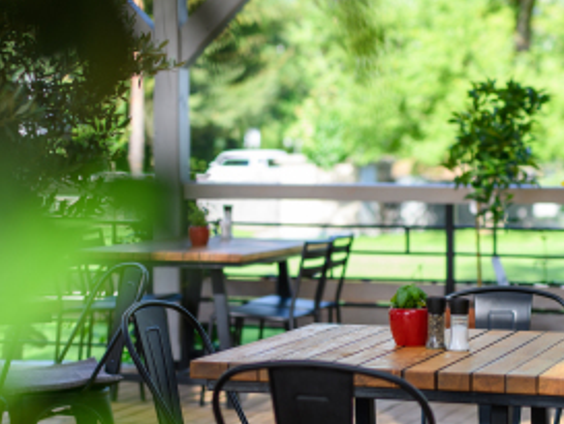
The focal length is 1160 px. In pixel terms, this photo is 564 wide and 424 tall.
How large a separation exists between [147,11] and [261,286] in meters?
6.62

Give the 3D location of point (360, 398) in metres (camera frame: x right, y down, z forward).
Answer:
(0.19, 0.45, 2.78)

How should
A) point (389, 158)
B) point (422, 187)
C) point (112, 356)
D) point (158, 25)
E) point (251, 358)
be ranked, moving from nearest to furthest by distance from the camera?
point (158, 25), point (389, 158), point (251, 358), point (112, 356), point (422, 187)

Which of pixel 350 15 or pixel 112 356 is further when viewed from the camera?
pixel 112 356

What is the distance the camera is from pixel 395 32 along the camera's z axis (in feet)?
1.28

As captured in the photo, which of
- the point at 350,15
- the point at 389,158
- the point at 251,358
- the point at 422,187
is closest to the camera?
the point at 350,15

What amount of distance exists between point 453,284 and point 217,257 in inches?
62.1

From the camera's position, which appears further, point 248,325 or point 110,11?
point 248,325

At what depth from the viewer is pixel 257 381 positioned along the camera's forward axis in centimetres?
259

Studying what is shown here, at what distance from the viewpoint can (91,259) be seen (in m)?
0.43

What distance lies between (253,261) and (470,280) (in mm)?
1928

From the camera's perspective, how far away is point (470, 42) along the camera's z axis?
1.51 feet

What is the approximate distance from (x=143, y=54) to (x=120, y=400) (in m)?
5.50

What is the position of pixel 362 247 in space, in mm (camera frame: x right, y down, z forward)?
(547, 238, 7863)

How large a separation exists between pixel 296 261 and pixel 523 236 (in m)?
1.86

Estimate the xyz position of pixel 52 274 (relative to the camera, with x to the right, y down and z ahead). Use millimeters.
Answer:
(-82, 22, 413)

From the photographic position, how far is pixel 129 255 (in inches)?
17.1

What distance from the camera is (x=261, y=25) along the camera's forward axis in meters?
0.39

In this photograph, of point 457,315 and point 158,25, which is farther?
point 457,315

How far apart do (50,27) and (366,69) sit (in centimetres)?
11

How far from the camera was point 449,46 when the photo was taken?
0.46 m

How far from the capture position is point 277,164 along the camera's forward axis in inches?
17.1

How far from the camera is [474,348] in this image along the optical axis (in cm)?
295
